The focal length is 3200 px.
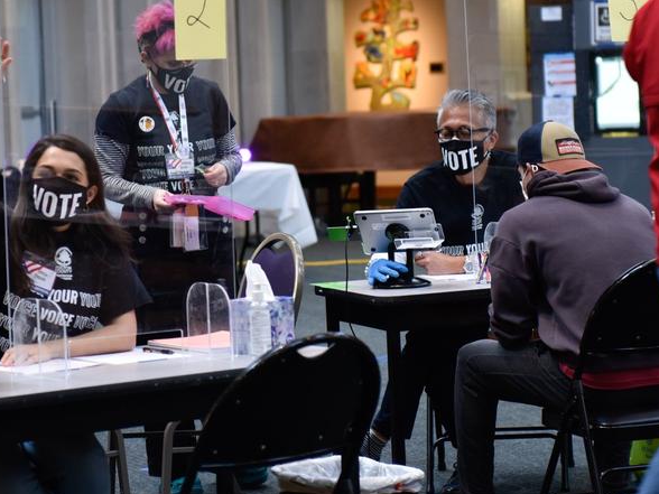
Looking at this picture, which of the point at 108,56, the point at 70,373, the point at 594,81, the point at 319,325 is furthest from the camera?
the point at 319,325

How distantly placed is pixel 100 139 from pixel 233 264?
17.8 inches

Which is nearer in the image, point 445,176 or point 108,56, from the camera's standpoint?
point 108,56

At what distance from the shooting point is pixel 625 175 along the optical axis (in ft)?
38.0

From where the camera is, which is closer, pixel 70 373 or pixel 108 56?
pixel 70 373

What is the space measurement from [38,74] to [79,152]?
1.47ft

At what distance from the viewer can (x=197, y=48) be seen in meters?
7.90

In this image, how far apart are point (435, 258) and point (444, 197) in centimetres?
51

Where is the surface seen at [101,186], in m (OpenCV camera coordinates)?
(-0.52, -0.14, 7.37)

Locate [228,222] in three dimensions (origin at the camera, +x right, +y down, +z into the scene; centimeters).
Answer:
(-25, -6, 790)

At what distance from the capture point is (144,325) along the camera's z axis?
7618 mm

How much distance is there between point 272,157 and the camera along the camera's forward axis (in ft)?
85.5

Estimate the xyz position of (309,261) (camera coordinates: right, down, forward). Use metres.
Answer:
(-0.14, 0.10, 22.24)

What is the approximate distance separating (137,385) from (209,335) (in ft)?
3.15

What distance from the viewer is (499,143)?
470 inches

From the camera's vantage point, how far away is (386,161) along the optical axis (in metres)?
25.4

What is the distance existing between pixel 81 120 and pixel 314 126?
18009mm

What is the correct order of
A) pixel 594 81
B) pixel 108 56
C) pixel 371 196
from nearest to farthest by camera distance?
pixel 108 56 < pixel 594 81 < pixel 371 196

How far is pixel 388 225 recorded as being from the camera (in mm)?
9441

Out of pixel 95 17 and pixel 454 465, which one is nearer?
pixel 95 17

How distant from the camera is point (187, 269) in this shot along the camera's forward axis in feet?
25.7

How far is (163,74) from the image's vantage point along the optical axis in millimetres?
8092

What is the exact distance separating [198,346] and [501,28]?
14.2 feet
